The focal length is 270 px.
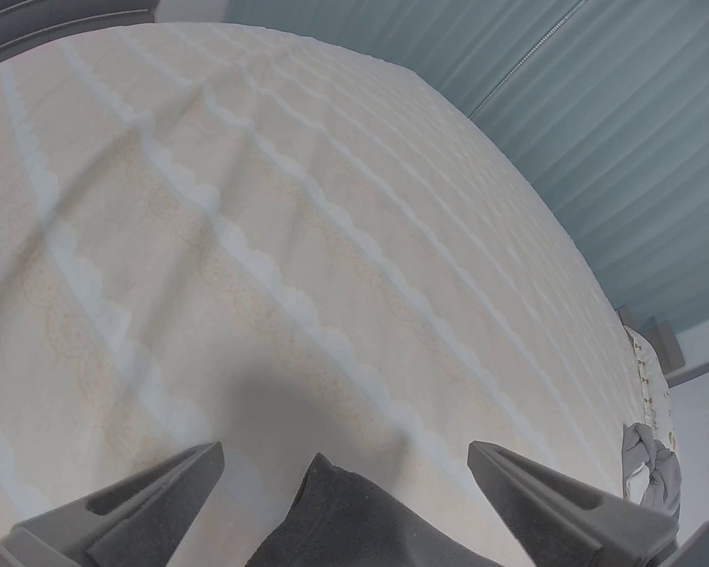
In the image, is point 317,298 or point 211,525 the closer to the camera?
point 211,525

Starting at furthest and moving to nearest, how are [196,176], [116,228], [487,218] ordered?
[487,218]
[196,176]
[116,228]

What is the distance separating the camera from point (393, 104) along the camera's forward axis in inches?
17.34

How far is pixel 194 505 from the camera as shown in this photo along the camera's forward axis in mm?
59

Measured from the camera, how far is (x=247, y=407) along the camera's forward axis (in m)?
0.10

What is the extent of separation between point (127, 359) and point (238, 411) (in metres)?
0.05

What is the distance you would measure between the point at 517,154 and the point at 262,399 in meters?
1.44

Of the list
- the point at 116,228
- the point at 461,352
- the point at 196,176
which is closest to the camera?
the point at 116,228

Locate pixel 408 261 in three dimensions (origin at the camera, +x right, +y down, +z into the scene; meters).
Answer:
(0.042, -0.017, 0.209)

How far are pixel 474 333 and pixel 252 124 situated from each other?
0.845 ft

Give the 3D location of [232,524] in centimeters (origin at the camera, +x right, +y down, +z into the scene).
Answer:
(-4.8, 9.3, 7.2)

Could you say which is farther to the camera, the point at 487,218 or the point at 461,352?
the point at 487,218

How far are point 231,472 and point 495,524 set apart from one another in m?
0.18

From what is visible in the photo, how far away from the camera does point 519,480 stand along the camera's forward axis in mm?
57

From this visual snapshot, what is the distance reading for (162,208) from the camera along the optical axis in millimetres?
127

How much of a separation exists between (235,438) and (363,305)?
0.336 feet

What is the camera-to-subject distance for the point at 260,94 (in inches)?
9.54

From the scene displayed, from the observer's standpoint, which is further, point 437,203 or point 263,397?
point 437,203

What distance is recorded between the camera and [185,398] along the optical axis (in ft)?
0.29

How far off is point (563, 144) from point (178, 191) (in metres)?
1.45

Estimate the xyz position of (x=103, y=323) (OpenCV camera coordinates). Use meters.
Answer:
(-0.107, 0.013, 0.086)

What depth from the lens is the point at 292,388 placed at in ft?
0.38

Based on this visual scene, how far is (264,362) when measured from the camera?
0.378 feet
